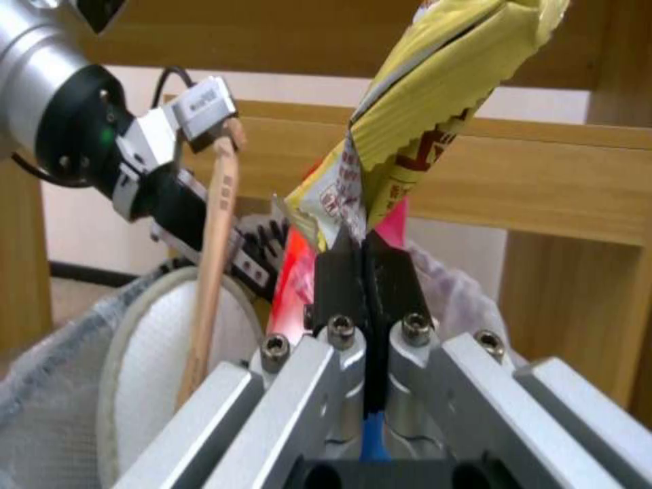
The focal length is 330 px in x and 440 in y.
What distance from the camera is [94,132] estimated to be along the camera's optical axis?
190 millimetres

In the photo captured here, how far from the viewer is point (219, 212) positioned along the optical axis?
0.172 meters

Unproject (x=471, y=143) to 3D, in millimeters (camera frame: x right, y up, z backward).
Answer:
(147, 77, -338)

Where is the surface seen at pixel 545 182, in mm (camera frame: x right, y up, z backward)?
(219, 46, -331)

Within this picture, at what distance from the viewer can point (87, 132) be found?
0.189 meters

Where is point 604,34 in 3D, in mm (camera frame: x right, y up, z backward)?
(457, 259, -546)

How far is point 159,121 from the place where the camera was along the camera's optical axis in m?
0.195

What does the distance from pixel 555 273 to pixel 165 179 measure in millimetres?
550

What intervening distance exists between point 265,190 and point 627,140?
369 millimetres

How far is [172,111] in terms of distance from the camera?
19.9cm

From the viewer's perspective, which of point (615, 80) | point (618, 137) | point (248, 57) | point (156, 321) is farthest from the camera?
point (248, 57)

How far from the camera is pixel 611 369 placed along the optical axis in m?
0.379

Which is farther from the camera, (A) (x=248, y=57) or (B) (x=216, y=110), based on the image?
(A) (x=248, y=57)

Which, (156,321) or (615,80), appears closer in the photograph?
(156,321)

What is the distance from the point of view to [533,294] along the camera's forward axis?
1.887 feet

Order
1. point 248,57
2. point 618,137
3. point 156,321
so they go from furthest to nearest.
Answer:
point 248,57
point 618,137
point 156,321

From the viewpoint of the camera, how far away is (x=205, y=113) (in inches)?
7.97

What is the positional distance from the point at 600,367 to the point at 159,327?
0.484 m

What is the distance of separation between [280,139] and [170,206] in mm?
200

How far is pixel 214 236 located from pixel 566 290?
507 mm

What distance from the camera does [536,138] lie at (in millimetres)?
328

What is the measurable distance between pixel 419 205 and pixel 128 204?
26.9 cm

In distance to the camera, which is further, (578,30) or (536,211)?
(578,30)
